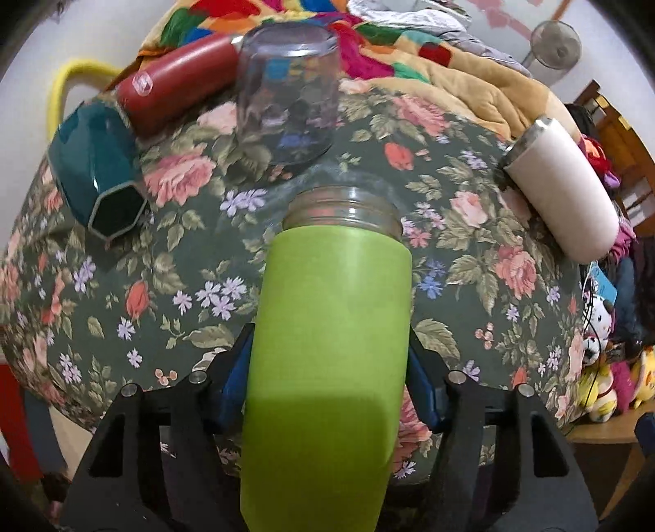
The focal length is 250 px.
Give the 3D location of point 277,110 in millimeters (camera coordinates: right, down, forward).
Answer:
(-28, -87, 122)

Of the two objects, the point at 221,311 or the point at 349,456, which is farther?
the point at 221,311

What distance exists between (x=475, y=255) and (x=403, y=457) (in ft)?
0.481

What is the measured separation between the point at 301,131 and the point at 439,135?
13.8 centimetres

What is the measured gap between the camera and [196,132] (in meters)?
0.165

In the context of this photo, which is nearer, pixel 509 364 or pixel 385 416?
pixel 385 416

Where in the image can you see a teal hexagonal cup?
(98,172)

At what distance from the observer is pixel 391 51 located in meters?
0.411

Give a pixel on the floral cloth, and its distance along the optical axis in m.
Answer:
[197,287], 0.130 m

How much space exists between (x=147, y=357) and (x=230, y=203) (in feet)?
0.361

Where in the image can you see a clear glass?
(286, 94)

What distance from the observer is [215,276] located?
0.134 metres

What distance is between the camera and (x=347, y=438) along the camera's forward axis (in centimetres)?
6.5

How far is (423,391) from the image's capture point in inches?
2.87

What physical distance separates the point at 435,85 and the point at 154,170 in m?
0.546

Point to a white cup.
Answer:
(569, 192)

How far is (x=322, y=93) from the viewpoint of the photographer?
0.400ft

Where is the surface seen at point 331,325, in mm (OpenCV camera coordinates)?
(1, 19, 74)

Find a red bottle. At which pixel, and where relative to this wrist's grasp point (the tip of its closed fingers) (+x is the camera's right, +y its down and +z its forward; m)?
[176, 85], offset (-0.119, -0.175, 0.003)

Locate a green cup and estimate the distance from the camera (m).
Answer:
[327,348], 0.072 m

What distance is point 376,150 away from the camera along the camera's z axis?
177 millimetres

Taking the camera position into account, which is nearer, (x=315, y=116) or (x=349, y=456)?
(x=349, y=456)

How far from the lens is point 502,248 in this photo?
0.169 meters
